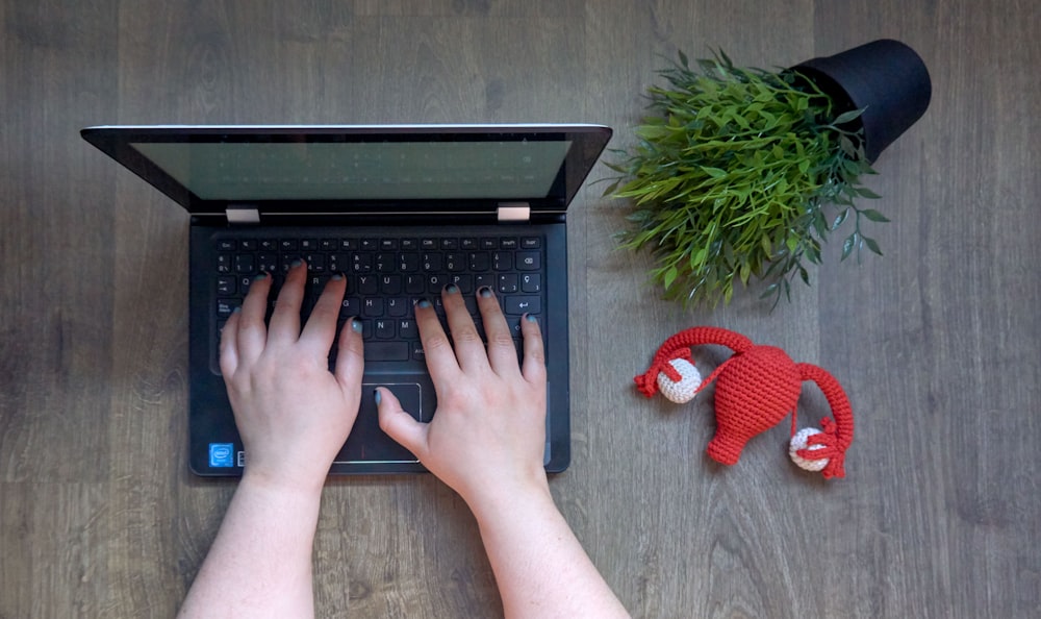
Input: Let me know the depth of the black laptop. Give it in centimeters.
Output: 74.3
Input: The laptop keyboard seen at (386, 280) from the crocheted uterus toy seen at (753, 397), distance in centimeters?
Output: 28.3
Input: How far off is the laptop keyboard from whoever took this picture in centimeters?
Output: 74.5
Input: Q: distance between the black laptop seen at (373, 242) and the black plant pot seen at (874, 88) in centimeters?
Output: 37.4
Input: Tell me how far into the scene the black plant pot sits, measured from the camera. Give it in centimeters.
Output: 69.6
